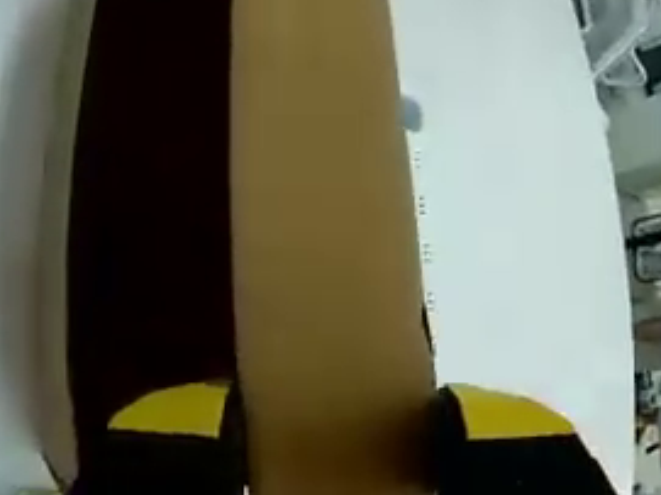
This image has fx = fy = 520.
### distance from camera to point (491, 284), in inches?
19.8 inches.

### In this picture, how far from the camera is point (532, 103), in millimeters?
644 millimeters.

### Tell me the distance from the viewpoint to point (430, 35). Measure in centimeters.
50.1 centimeters.

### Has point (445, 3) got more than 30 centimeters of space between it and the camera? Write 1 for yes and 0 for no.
1

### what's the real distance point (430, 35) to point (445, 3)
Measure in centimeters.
7.1 centimeters.

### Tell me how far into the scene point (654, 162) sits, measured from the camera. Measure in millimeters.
2574 millimeters.

